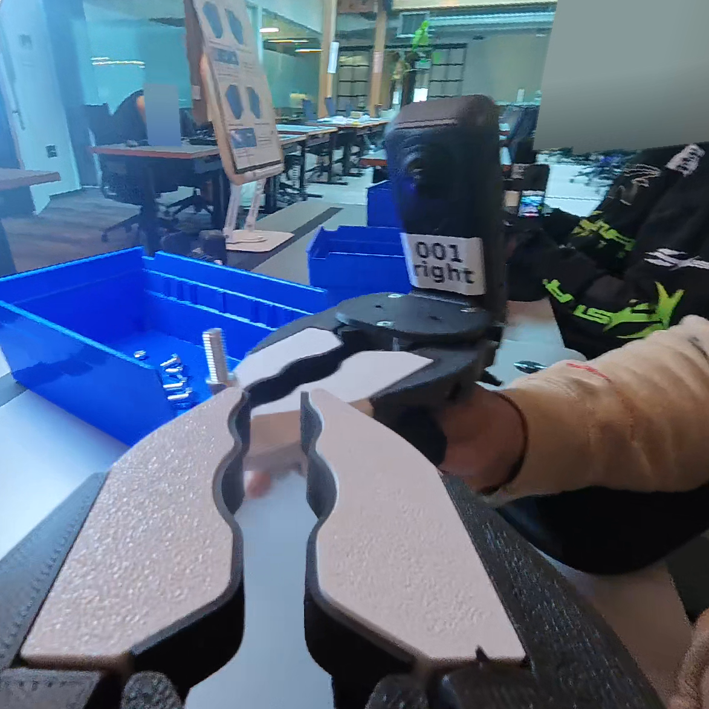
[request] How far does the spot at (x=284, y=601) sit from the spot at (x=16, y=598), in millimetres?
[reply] 243
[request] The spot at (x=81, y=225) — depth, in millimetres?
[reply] 4487
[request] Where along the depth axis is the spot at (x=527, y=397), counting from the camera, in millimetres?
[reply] 294
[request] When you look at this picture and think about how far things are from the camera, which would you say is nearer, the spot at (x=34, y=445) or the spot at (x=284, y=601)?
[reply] spot at (x=284, y=601)
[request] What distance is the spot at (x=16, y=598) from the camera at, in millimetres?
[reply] 59
